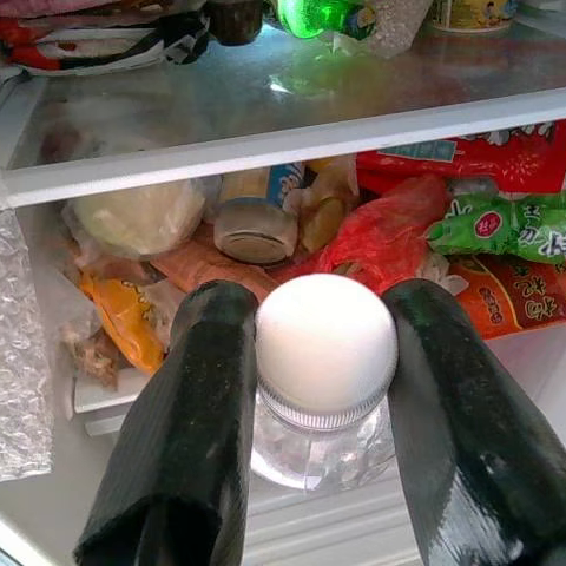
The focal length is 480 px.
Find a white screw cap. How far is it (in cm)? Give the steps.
Location: (326, 344)
Endpoints: (326, 274), (326, 414)
Span in pixels = 414 - 274 = 140 px
Actual span ≈ 2.7 cm
Depth = focal length · actual span / span in pixels = 480 · 2.7 / 140 = 9.3 cm
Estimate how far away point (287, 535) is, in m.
0.572
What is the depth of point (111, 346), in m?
0.419
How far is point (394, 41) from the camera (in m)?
0.457
